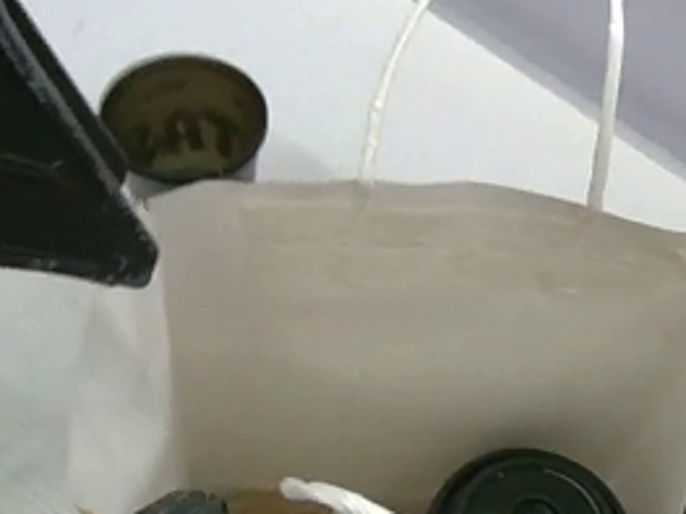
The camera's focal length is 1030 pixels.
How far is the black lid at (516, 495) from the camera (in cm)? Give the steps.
True size ≈ 7.9 cm
Endpoints: (438, 491), (620, 501)
Size in the image = √((620 − 438)² + (501 − 491)²) = 182 px
Distance = focal length × true size / size in the image = 1030 × 7.9 / 182 = 44.7 cm
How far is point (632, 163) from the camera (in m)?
0.709
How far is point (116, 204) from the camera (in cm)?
25.3
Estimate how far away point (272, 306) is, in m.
0.375
